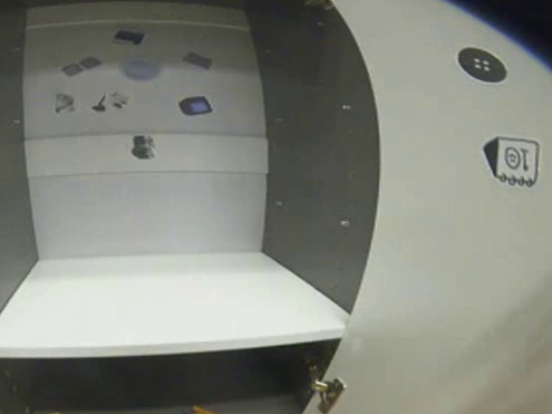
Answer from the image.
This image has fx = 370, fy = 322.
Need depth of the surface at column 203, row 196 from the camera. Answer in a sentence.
The surface at column 203, row 196 lies at roughly 22.5 inches from the camera.

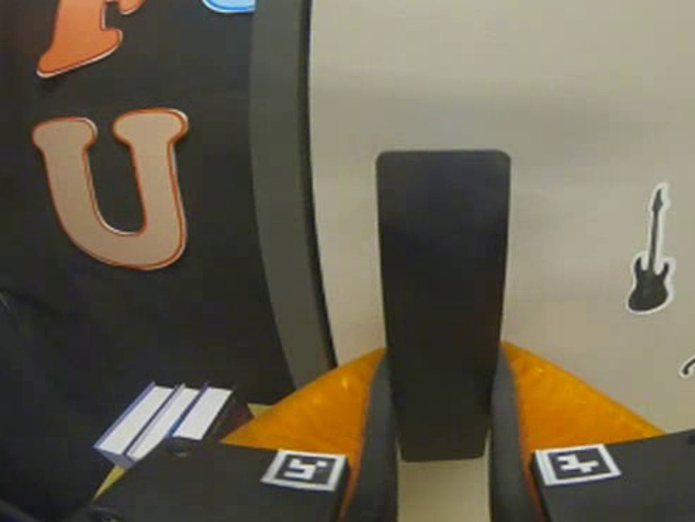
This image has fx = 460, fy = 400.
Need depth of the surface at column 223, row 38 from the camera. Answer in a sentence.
The surface at column 223, row 38 lies at roughly 22.0 inches from the camera.

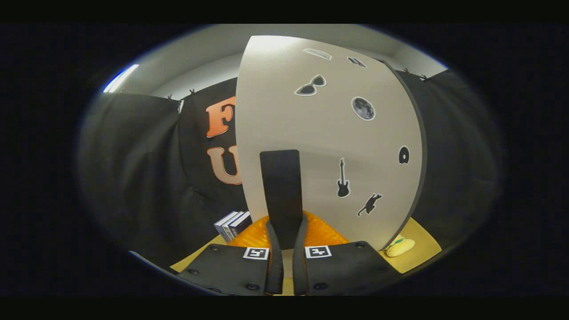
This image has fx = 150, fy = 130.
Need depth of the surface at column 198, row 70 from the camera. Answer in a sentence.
The surface at column 198, row 70 lies at roughly 36.8 inches from the camera.

